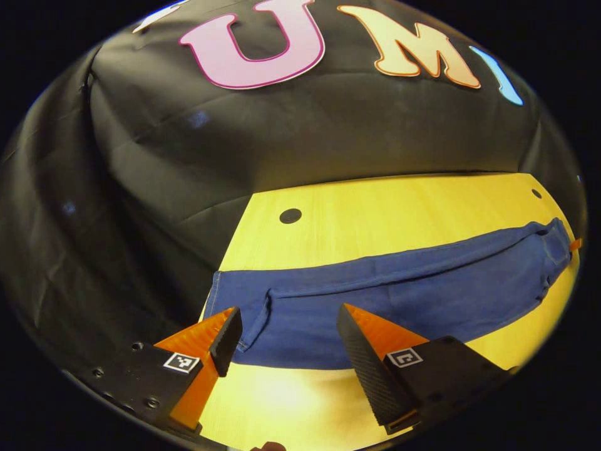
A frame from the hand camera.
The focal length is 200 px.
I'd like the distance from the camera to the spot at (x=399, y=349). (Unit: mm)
It's about 72 millimetres away.
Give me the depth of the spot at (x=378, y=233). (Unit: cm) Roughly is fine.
Its depth is about 39 centimetres.
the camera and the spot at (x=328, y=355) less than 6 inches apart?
No.
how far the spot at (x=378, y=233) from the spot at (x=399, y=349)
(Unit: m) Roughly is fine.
Around 0.34 metres, point to point.
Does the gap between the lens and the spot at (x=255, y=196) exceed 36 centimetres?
Yes.
